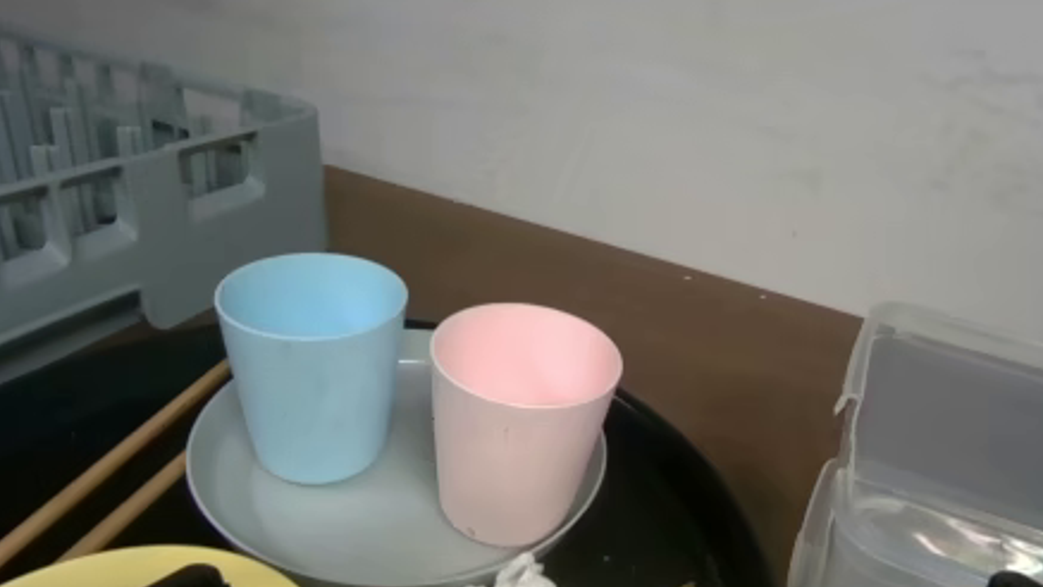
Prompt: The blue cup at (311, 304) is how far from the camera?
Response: About 13.9 inches.

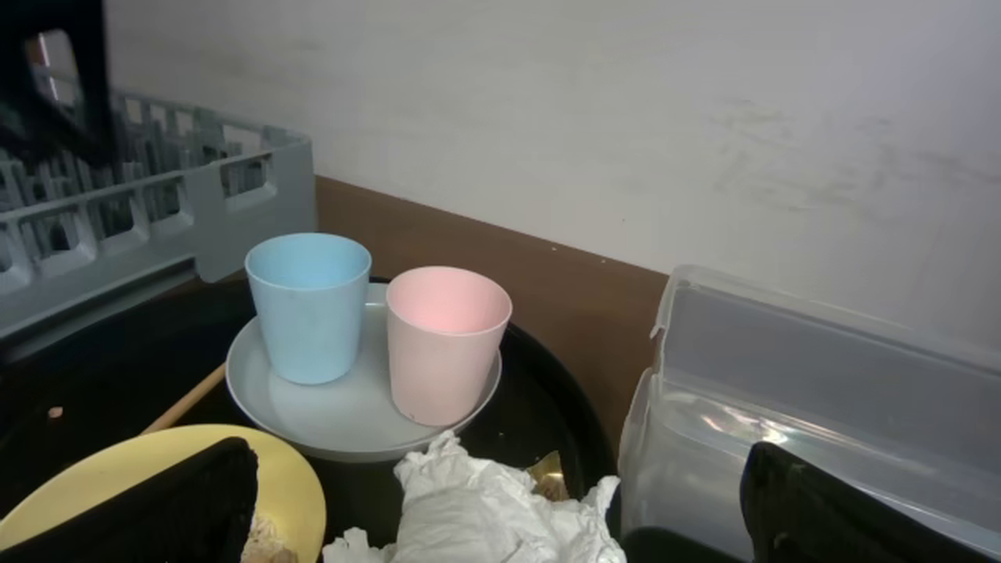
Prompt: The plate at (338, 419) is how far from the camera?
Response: About 12.9 inches.

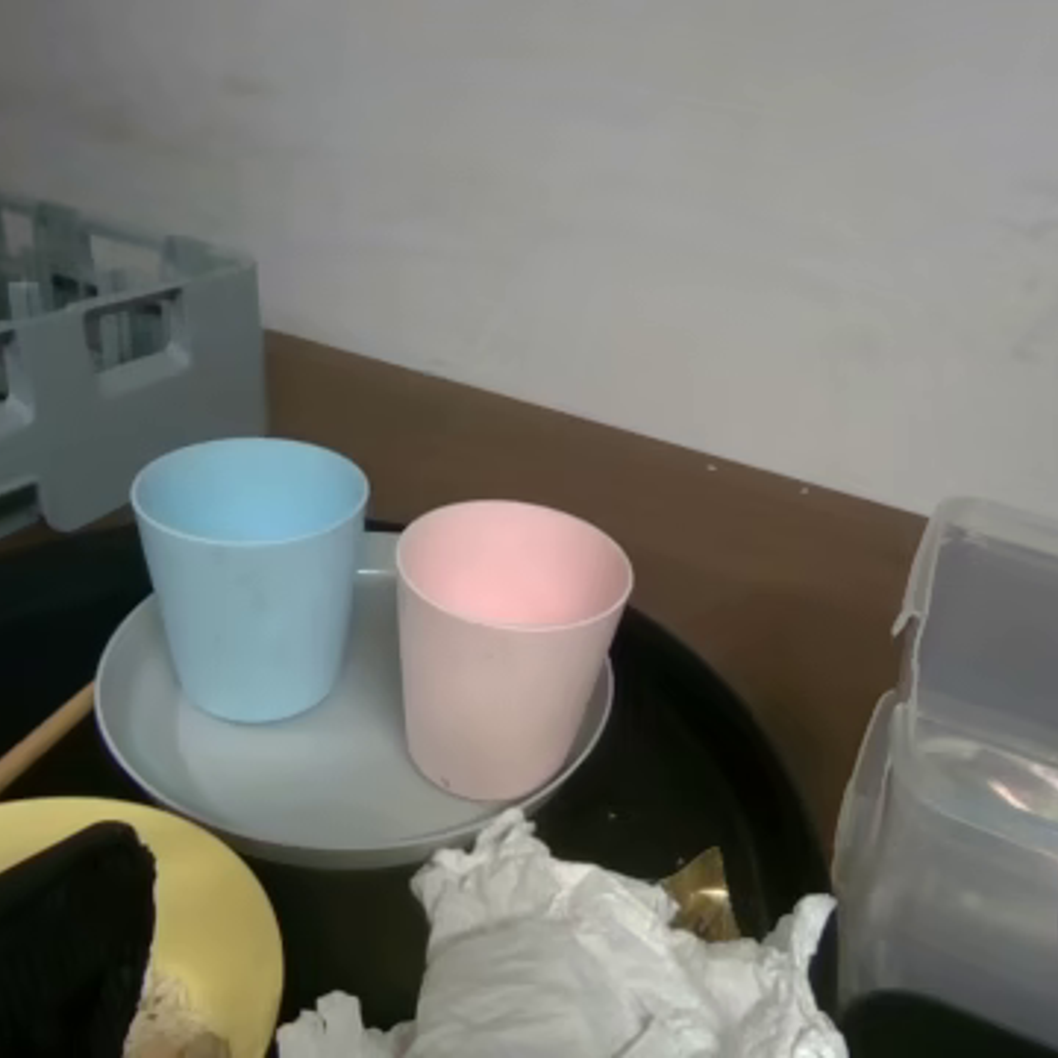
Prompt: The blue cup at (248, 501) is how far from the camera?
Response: About 13.9 inches.

